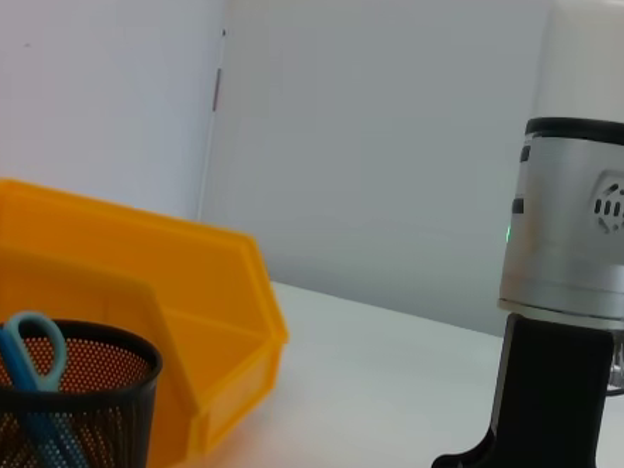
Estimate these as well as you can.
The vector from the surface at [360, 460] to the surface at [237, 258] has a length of six inches.
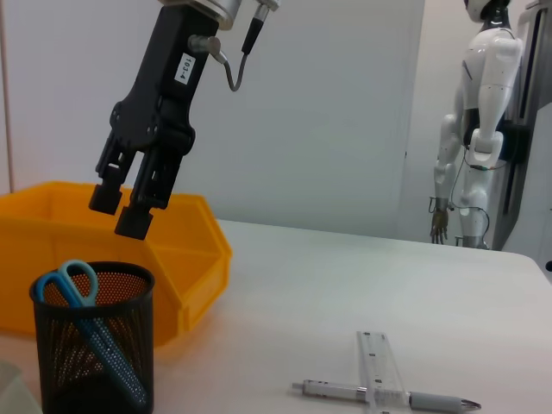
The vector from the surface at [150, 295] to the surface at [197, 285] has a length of five inches.
